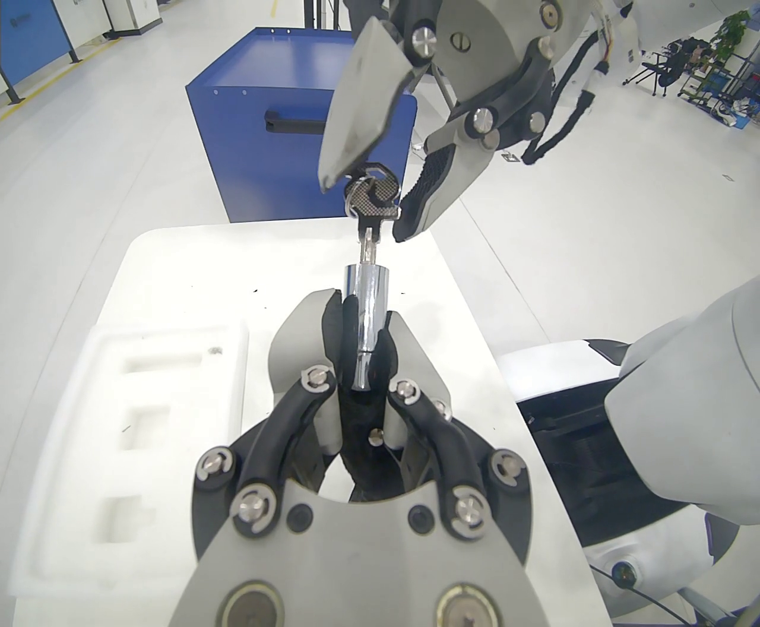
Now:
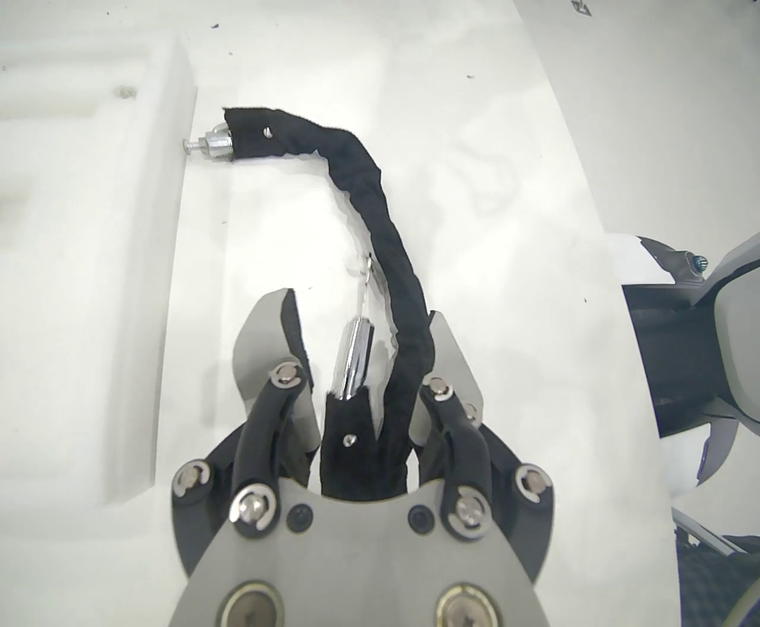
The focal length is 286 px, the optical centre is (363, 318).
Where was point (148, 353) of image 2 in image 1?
hidden
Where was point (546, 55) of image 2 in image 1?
[487, 202]
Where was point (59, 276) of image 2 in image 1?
[189, 461]
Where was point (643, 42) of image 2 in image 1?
[567, 168]
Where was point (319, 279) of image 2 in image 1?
hidden
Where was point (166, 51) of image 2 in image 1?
[235, 325]
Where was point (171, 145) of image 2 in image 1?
[240, 375]
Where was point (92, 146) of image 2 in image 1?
[201, 384]
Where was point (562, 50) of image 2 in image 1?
[499, 195]
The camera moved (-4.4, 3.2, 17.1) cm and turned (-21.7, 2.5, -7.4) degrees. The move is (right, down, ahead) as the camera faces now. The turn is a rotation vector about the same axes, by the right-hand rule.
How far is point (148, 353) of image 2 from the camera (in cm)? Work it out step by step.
In image 1: hidden, so can't triangulate
Depth ≈ 15.9 cm
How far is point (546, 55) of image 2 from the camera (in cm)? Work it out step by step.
In image 1: (487, 202)
Lens distortion: too large to triangulate
Depth ≈ 131.6 cm
